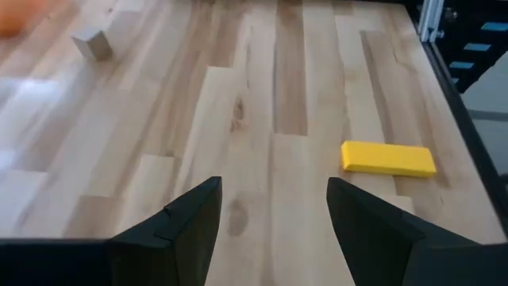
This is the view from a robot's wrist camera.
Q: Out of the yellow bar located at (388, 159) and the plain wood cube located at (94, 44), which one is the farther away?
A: plain wood cube
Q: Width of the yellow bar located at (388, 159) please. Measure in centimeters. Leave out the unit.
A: 3.2
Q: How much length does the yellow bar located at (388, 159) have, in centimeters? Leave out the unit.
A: 9.5
